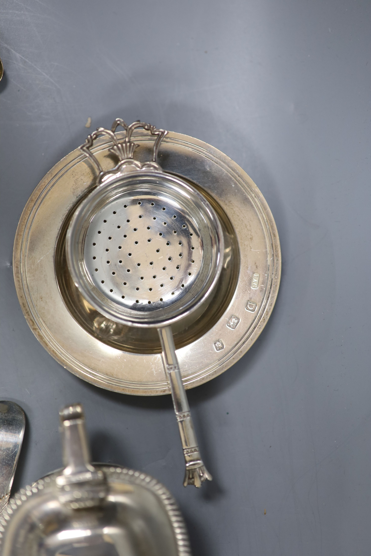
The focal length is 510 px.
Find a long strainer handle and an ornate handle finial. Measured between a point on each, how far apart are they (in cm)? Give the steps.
Long strainer handle: at (183, 413), depth ~ 18.4 cm
Ornate handle finial: at (123, 145), depth ~ 19.2 cm
Offset across the image ~ 10.0 cm
Depth offset = 19.2 - 18.4 = 0.8 cm
Straight-line distance = sqrt(offset across the image**2 + depth offset**2) = sqrt(10.0**2 + 0.8**2) = 10.0 cm
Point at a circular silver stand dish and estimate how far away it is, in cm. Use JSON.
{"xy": [122, 341], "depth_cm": 20.0}
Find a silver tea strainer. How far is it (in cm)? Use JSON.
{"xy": [146, 257], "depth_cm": 19.8}
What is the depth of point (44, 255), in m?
0.195
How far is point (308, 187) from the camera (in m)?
0.221
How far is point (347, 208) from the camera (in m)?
0.222
